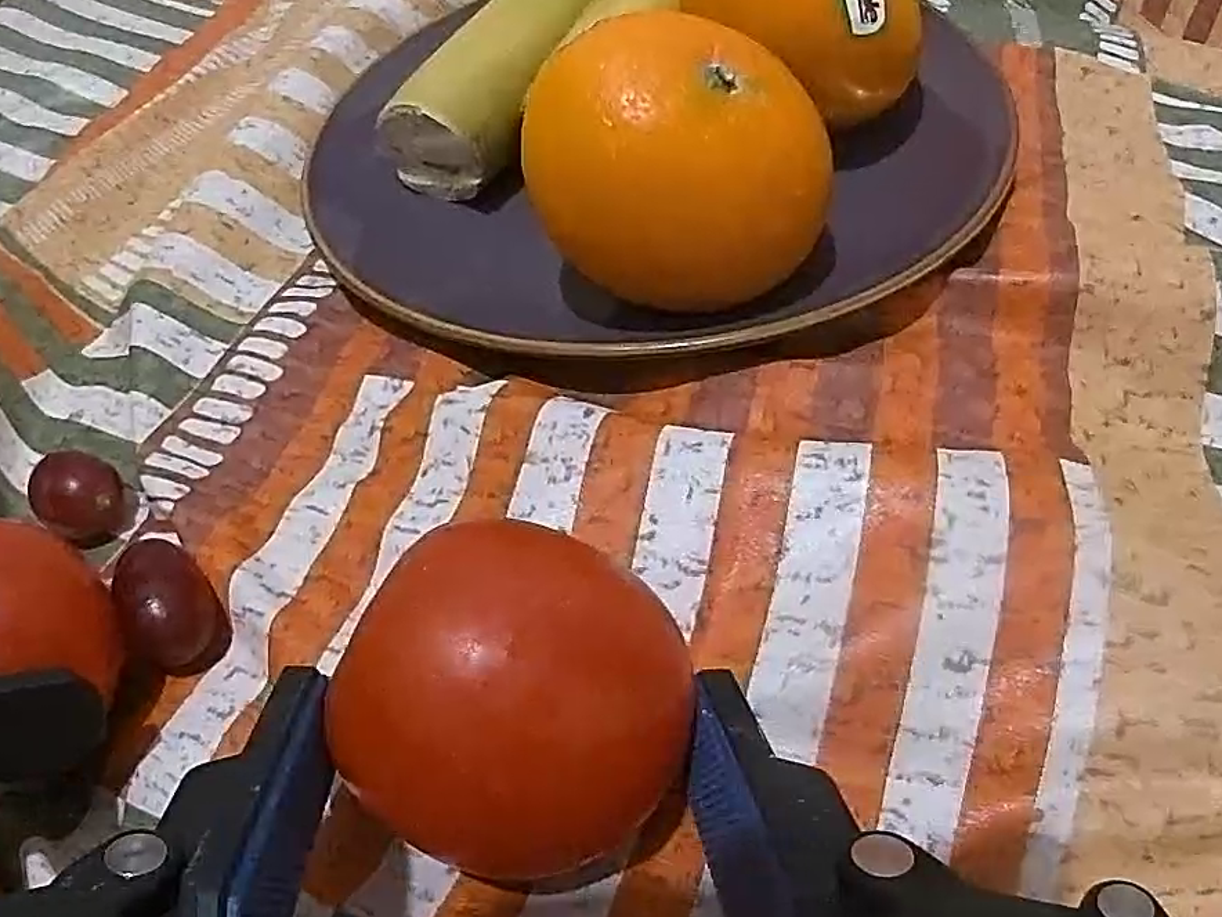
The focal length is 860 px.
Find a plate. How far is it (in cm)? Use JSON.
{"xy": [921, 177], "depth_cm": 17.1}
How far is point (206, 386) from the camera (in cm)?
19.5
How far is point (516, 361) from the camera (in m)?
0.181
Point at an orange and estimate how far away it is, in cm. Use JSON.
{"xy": [675, 158], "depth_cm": 14.4}
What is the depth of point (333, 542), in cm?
16.1
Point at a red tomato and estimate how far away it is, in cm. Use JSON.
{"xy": [513, 689], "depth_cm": 9.5}
